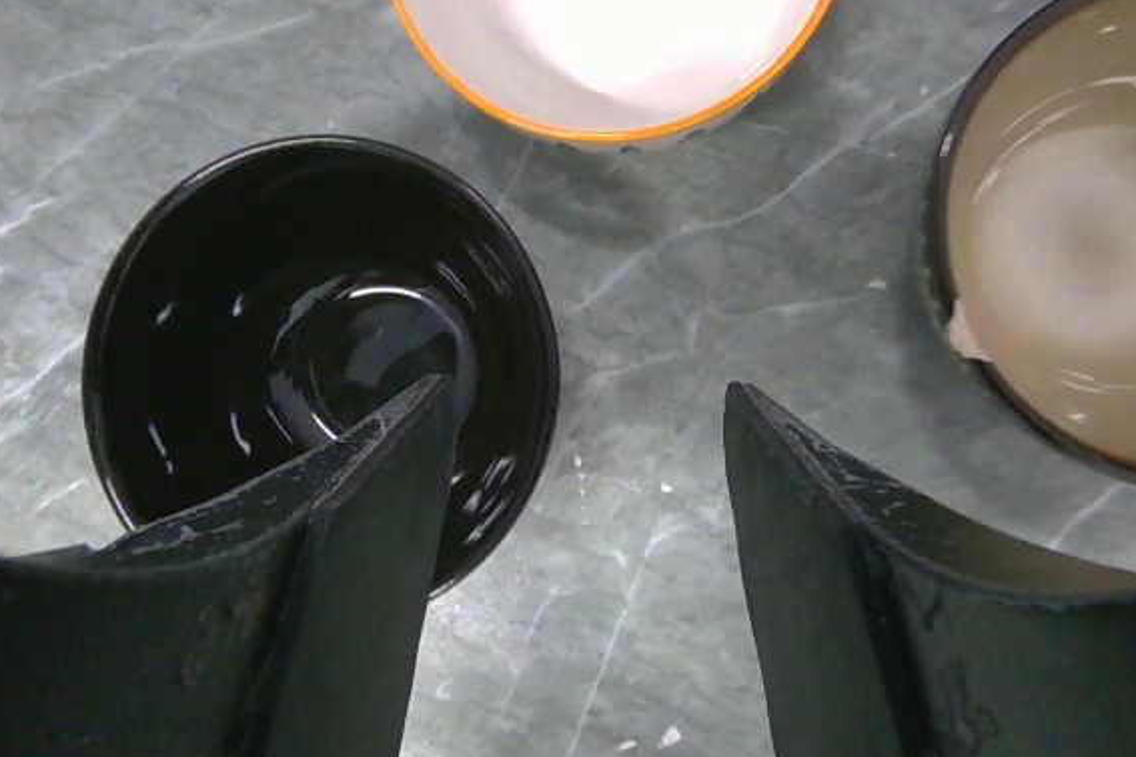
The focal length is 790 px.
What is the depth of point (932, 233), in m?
0.168
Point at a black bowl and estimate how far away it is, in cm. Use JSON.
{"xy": [257, 341], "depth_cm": 21.3}
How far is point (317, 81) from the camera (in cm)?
24.2
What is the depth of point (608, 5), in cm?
22.3
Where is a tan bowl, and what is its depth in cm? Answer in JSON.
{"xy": [1098, 241], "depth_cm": 20.8}
